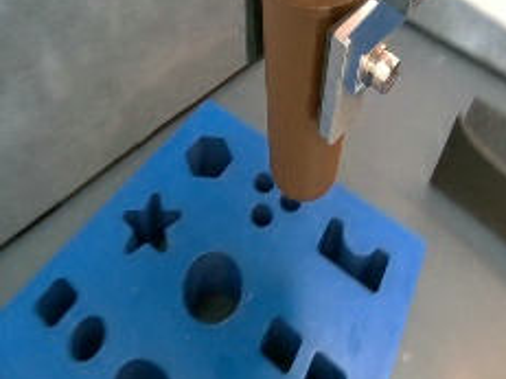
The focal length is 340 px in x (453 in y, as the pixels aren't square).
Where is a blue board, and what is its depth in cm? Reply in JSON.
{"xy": [224, 296], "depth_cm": 28.8}
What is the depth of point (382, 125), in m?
0.427
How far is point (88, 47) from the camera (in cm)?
35.3
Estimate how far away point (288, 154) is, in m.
0.172
